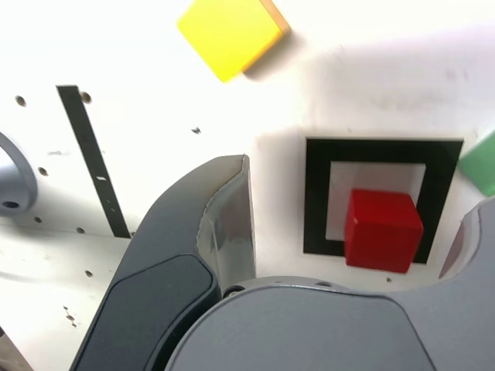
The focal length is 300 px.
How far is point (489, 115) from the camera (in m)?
0.18
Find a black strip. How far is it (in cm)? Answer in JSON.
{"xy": [69, 93], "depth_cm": 23.3}
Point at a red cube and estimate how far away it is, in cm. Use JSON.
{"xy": [384, 226], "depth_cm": 18.4}
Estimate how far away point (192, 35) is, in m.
0.15
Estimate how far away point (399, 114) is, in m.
0.19
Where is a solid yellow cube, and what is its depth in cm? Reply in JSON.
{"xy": [230, 32], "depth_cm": 14.9}
